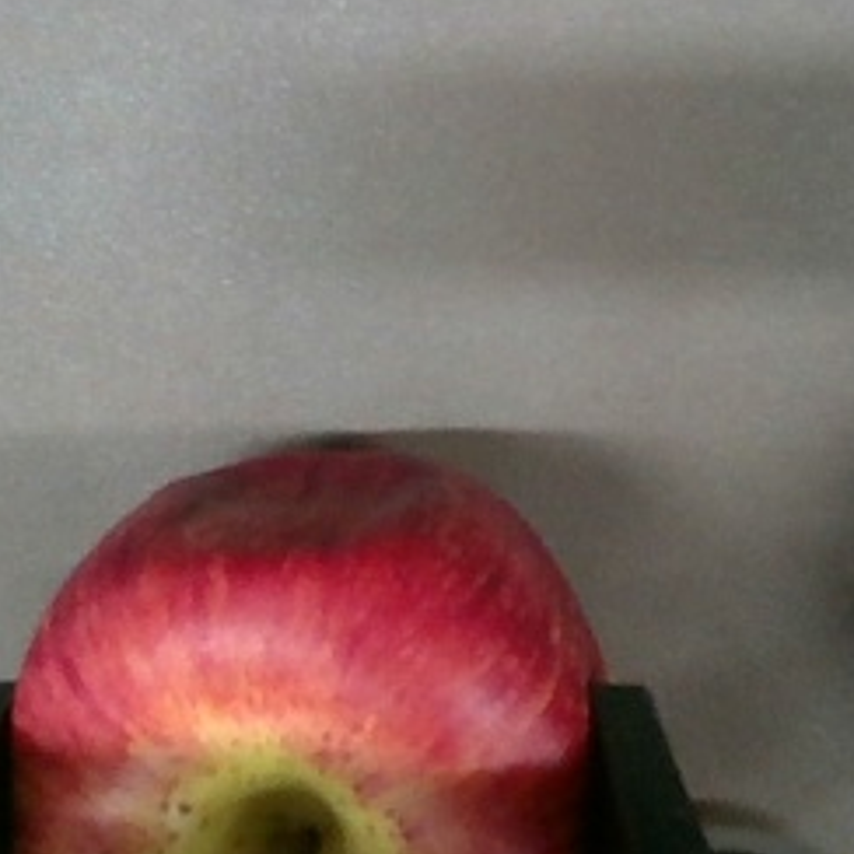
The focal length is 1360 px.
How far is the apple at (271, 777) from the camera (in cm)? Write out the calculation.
Real size ≈ 6.1 cm
Edges: (15, 777), (586, 777)
Apparent size = 586 - 15 = 571 px
Depth = focal length × real size / apparent size = 1360 × 6.1 / 571 = 14.5 cm
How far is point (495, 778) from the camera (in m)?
0.136
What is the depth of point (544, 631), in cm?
14.6
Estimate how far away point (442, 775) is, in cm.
13.5
